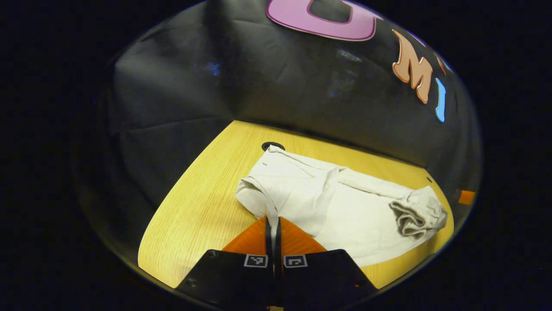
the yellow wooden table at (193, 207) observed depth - 10.1 centimeters
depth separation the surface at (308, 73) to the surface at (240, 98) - 3.5 centimeters
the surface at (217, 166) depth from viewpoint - 15.1 centimeters
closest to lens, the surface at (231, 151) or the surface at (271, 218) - the surface at (271, 218)
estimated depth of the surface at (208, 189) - 12.1 centimeters
